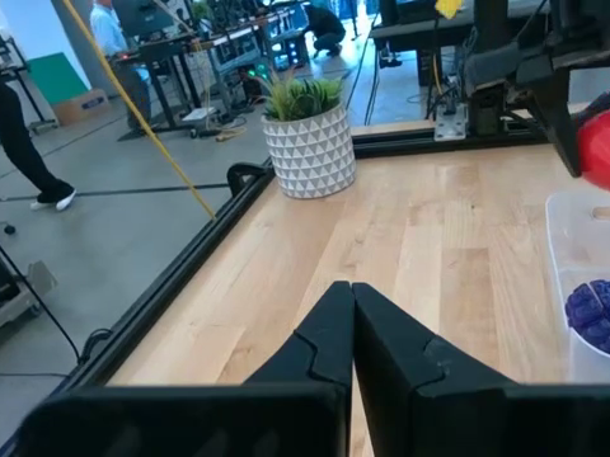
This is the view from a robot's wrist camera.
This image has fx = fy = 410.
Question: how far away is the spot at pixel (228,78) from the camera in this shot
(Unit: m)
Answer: Estimated at 4.83 meters.

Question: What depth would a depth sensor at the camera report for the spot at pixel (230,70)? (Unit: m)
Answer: About 4.76 meters.

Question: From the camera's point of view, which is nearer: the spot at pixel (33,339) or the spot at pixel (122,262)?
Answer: Looks like the spot at pixel (33,339).

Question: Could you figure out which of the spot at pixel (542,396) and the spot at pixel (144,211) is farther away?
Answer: The spot at pixel (144,211) is farther.

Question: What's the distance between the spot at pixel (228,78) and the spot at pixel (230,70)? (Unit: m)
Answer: 0.11 meters

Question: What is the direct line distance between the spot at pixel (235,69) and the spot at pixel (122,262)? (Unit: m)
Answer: They're about 3.25 meters apart.

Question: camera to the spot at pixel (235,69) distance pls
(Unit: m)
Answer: Estimated at 4.88 meters.

